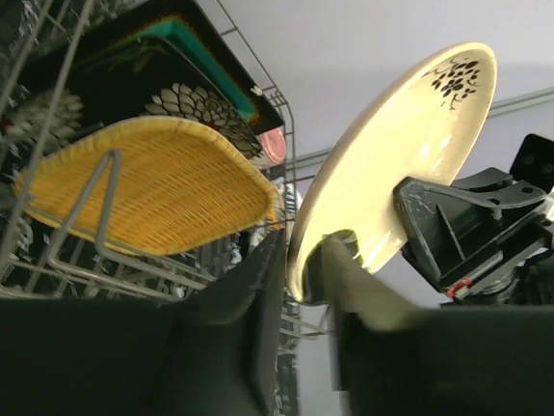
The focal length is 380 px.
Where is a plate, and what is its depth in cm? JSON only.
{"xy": [418, 132], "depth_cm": 21.0}
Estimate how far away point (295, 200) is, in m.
0.977
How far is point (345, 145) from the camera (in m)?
0.133
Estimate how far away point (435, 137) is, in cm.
22.1
